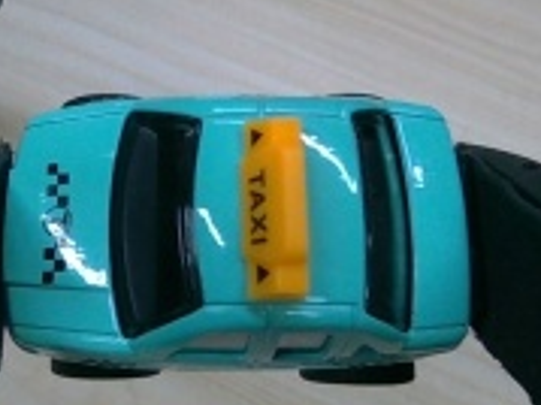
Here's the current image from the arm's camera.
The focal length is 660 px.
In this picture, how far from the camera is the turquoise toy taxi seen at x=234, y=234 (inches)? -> Approx. 2.9 in.
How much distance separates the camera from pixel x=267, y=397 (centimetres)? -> Approx. 21.9 cm.
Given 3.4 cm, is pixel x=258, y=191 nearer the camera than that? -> Nope.
